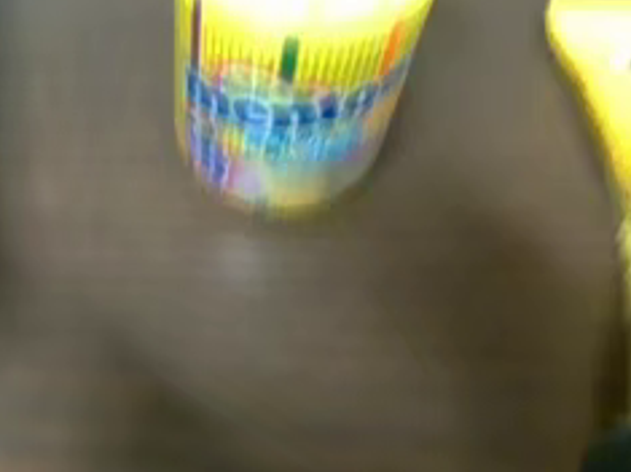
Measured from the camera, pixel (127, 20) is 26.4 cm away.
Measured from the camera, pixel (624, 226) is 24.6 cm away.
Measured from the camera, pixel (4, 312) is 21.2 cm away.
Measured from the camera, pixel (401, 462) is 21.0 cm away.
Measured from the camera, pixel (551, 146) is 26.0 cm away.
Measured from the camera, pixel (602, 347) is 23.2 cm away.
